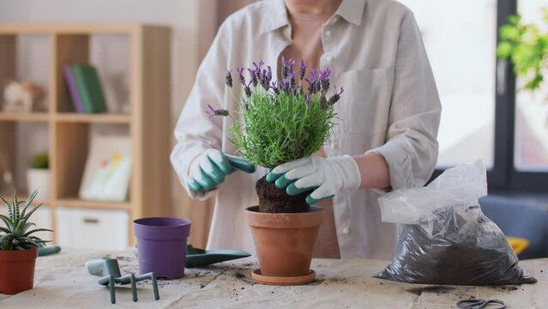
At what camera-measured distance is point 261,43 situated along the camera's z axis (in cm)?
203

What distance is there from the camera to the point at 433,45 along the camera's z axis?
3.70 metres

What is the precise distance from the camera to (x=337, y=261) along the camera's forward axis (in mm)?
1707

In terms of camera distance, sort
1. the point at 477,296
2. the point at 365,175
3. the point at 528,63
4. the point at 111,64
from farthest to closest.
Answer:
1. the point at 111,64
2. the point at 528,63
3. the point at 365,175
4. the point at 477,296

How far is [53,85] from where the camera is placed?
353 cm

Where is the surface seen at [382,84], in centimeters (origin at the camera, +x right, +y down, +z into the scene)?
(26, -17, 194)

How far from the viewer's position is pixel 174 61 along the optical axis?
3.60 m

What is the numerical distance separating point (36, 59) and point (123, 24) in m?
0.73

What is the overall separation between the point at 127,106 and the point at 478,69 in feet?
5.28

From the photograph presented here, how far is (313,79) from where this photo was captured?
1.48m

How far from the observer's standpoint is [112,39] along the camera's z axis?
3.74 meters

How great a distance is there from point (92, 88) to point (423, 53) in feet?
6.51

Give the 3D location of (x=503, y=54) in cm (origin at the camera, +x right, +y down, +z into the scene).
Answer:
(89, -39, 312)

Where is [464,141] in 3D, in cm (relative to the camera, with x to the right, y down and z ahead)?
(87, -6, 370)

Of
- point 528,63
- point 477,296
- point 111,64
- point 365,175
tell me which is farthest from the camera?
point 111,64

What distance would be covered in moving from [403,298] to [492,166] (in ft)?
7.90

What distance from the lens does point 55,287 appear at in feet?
4.89

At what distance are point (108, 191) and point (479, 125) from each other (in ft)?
5.56

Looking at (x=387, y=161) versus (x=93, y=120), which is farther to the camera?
(x=93, y=120)

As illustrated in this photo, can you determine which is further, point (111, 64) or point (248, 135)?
point (111, 64)

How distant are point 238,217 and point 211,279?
521 millimetres

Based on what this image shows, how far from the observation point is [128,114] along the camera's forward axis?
11.5ft

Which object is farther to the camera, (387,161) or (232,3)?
(232,3)
